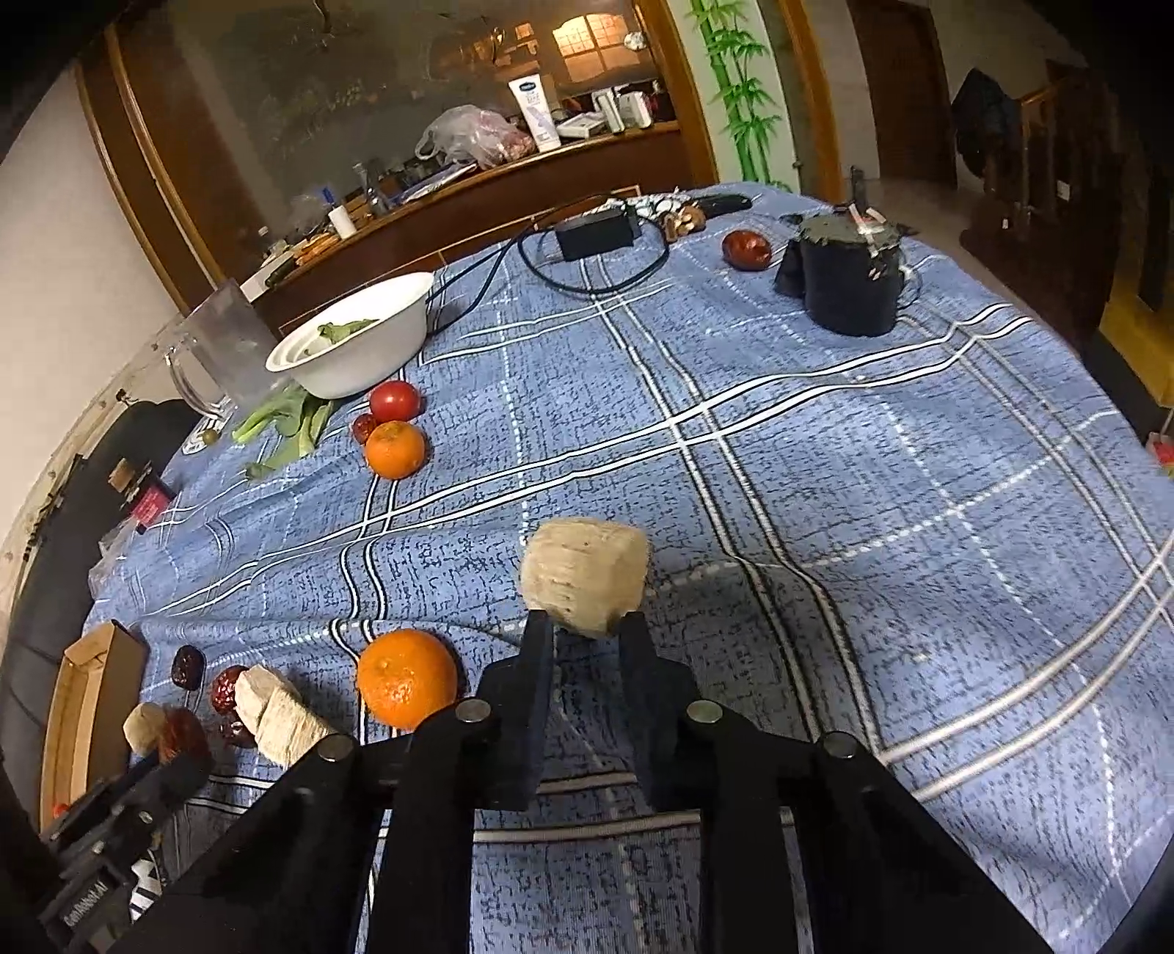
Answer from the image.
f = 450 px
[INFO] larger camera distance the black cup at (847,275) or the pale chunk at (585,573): the black cup
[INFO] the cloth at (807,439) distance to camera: 16 centimeters
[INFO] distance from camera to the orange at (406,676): 12 centimeters
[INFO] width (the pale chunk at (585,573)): 4 centimeters
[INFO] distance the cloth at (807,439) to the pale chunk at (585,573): 11 centimeters
